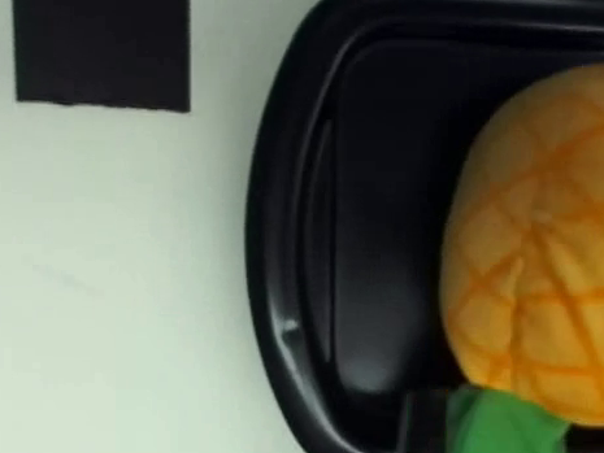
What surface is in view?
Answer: A plain, pale white surface.
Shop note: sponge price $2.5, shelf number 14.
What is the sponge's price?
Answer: $2.5
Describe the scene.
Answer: A black tray with rounded corners sits on a pale surface, holding a rounded yellow-orange object with a crisscross pattern. Something green shows at the bottom edge of the view. A separate dark square is at the top left.
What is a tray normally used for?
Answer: It is used for holding or carrying items.
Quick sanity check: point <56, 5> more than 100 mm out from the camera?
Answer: yes
